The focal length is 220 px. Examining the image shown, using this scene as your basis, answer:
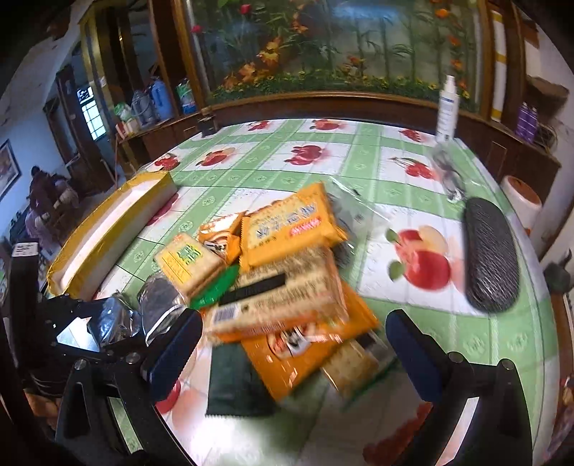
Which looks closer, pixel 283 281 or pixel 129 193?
pixel 283 281

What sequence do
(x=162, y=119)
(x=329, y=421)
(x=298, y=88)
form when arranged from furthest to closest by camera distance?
(x=162, y=119) > (x=298, y=88) > (x=329, y=421)

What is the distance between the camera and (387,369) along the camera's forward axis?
5.08 inches

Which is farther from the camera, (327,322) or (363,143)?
(363,143)

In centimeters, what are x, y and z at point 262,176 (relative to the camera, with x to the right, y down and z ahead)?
(-4.9, -11.5, 34.4)

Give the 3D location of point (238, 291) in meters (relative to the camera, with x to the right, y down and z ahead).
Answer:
(-0.042, 0.034, 0.163)

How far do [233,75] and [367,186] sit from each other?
1364mm

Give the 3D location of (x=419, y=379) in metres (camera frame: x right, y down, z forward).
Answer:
(0.049, 0.051, 0.064)

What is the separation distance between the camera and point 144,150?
168.4cm

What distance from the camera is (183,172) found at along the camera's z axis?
1.391 ft

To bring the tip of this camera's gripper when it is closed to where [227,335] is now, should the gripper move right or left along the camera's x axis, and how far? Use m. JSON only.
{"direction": "left", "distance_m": 0.048}

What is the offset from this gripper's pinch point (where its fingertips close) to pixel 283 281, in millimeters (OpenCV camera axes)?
(-8, -13, 20)

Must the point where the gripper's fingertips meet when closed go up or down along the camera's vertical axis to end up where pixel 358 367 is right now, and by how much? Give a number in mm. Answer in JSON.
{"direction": "down", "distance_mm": 44}

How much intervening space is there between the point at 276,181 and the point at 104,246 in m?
0.278

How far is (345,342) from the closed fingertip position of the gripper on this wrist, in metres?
0.047

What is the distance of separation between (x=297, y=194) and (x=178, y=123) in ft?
5.068

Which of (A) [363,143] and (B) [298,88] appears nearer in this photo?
(A) [363,143]

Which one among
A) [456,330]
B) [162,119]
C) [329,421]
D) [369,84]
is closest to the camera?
[329,421]

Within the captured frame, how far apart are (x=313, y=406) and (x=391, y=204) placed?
0.239m

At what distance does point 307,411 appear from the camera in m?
0.125

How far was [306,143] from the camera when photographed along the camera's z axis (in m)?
0.422

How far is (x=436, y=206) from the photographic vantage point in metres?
0.249

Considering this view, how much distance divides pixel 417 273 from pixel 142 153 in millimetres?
2405

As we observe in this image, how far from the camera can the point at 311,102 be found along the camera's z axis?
1.033 metres

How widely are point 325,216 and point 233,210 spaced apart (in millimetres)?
163

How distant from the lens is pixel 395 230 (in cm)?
22.8

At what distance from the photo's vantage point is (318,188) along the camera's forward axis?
0.659ft
